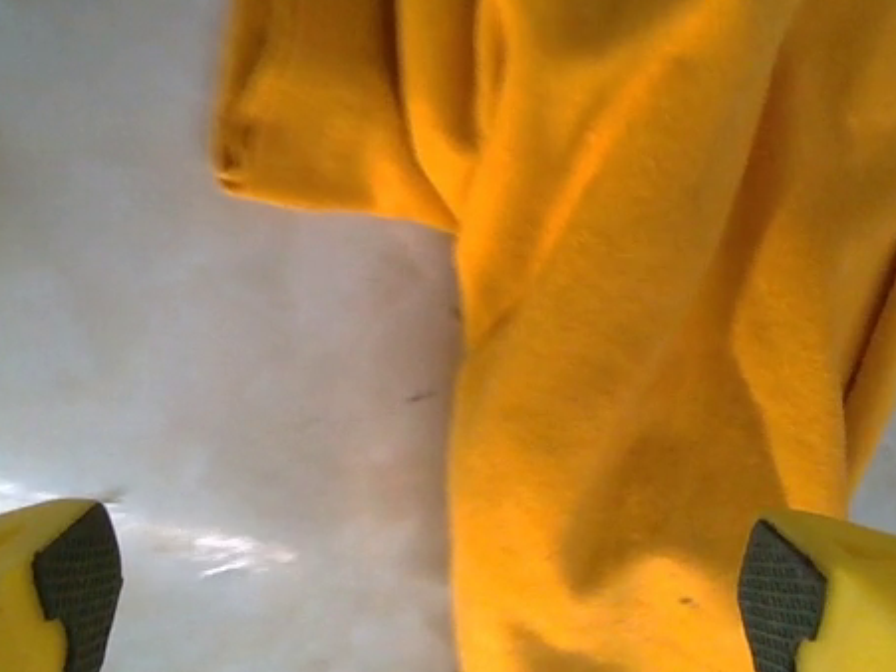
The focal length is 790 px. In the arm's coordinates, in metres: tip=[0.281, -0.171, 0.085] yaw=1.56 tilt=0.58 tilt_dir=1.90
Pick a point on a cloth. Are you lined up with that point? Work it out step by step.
Cloth: pixel (688, 42)
Spot straight below the gripper: (236, 350)
Gap right in the image ≈ 0.061 m
Gap up in the image ≈ 0.058 m
Image right, in the arm's axes = (cos(yaw), sin(yaw)) = (cos(1.56), sin(1.56)) = (0.011, 1.000)
Image up, in the arm's axes = (-sin(yaw), cos(yaw)) = (-1.000, 0.011)
Move = gap right × image right + gap up × image up = 0.061 × (0.011, 1.000) + 0.058 × (-1.000, 0.011) = (-0.057, 0.062) m
Goal = tip + move = (0.281, -0.171) + (-0.057, 0.062) = (0.224, -0.109) m
Length of the move = √((-0.057)² + 0.062²) = 0.084 m
Lined up (within 0.02 m)? 0.084 ≥ 0.02, so no
